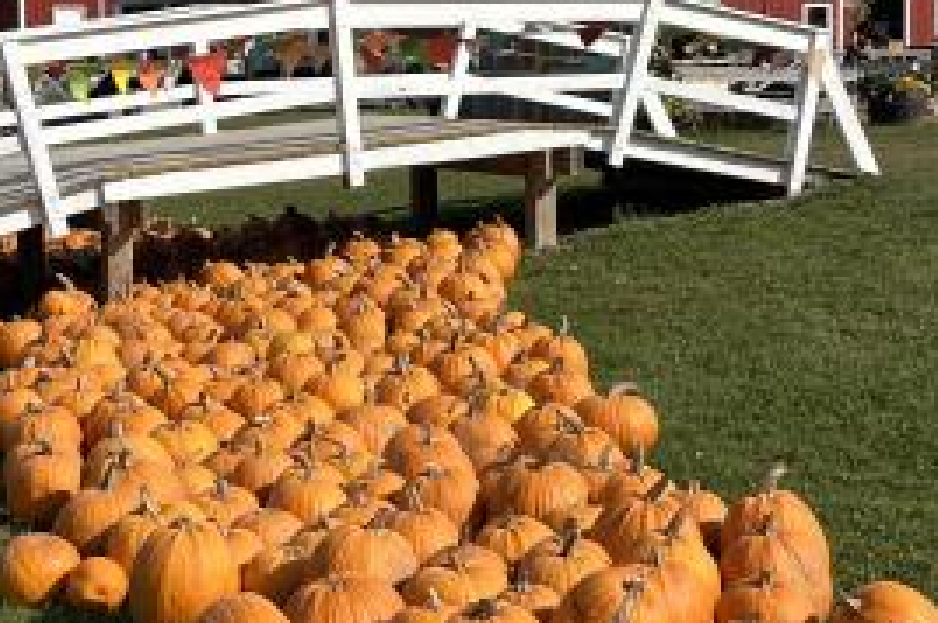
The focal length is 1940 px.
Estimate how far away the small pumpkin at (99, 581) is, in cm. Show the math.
Endpoints: (61, 585), (129, 585)
True size ≈ 18.9 cm
Apparent size = 129 - 61 = 68 px
Distance from the camera = focal length · true size / apparent size = 1940 · 18.9 / 68 = 539.2 cm
